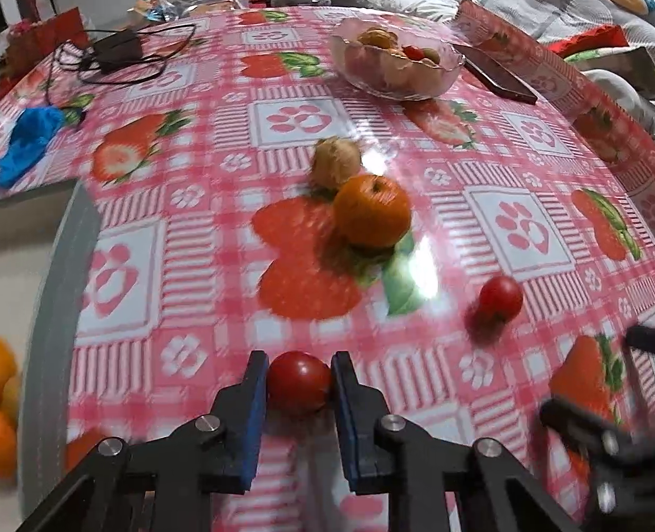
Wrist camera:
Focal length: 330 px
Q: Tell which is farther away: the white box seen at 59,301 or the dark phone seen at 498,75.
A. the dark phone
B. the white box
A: A.
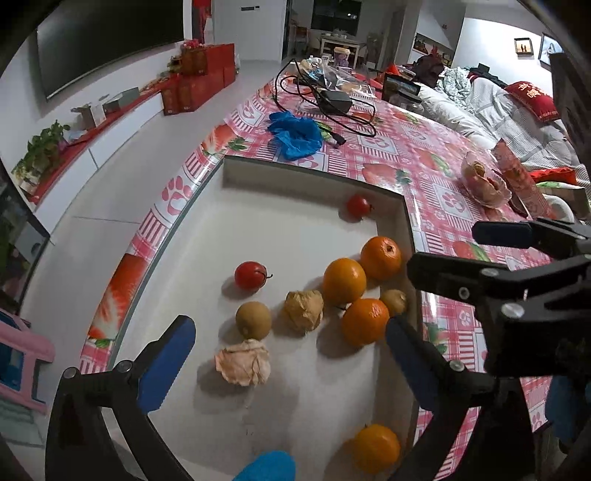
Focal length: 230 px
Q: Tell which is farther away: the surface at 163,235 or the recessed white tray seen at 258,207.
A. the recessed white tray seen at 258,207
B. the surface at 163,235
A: A.
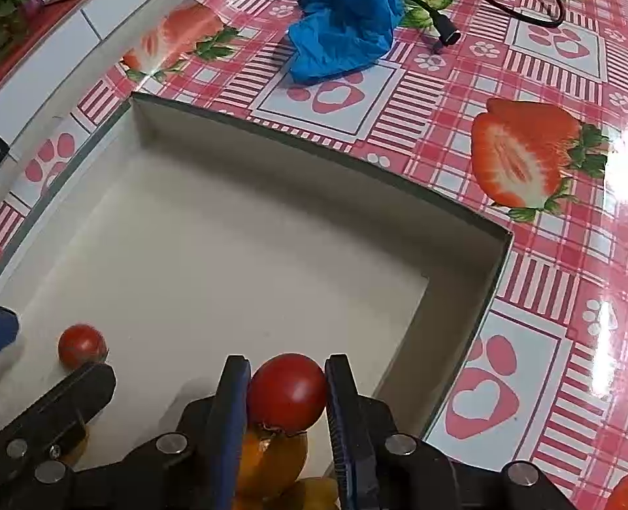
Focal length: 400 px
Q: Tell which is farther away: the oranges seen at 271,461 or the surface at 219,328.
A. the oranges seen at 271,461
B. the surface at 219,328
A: B.
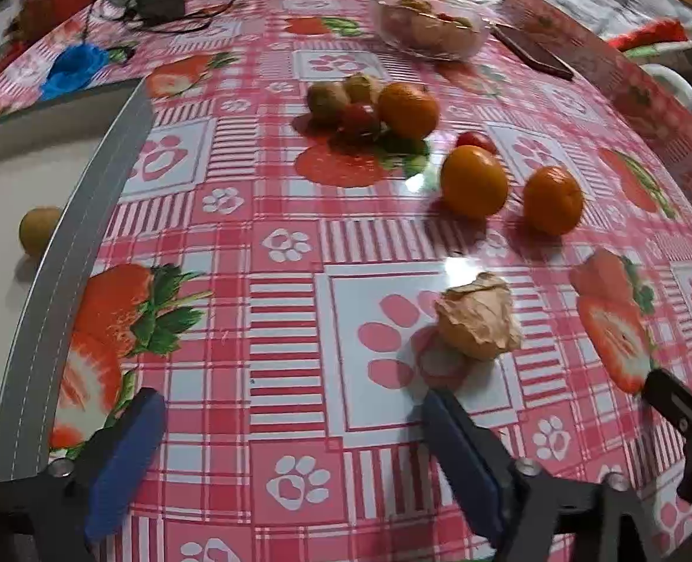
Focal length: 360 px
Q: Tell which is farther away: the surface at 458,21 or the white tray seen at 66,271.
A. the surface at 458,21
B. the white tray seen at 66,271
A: A.
